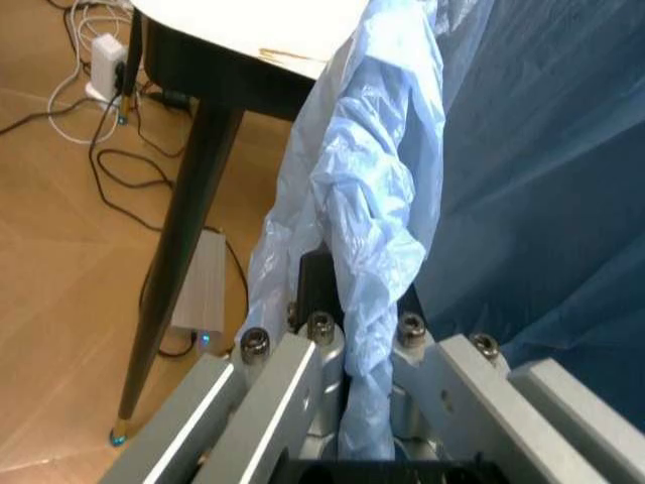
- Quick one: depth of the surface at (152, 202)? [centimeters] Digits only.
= 100.7
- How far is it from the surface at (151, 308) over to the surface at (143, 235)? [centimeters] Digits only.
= 54.1
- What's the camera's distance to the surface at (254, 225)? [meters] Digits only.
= 1.164
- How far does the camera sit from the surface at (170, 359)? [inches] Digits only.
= 32.9
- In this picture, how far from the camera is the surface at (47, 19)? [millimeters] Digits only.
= 1115
